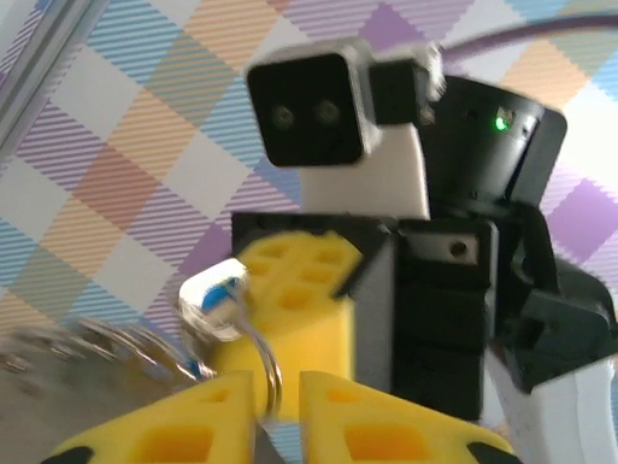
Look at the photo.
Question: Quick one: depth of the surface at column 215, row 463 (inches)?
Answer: 2.4 in.

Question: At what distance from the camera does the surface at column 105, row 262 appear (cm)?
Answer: 64.2 cm.

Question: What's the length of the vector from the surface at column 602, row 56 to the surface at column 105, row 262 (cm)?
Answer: 69.6 cm.

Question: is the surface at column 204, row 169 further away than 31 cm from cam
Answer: Yes.

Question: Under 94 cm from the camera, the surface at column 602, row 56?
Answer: Yes.

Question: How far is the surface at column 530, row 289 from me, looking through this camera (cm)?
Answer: 23.7 cm.

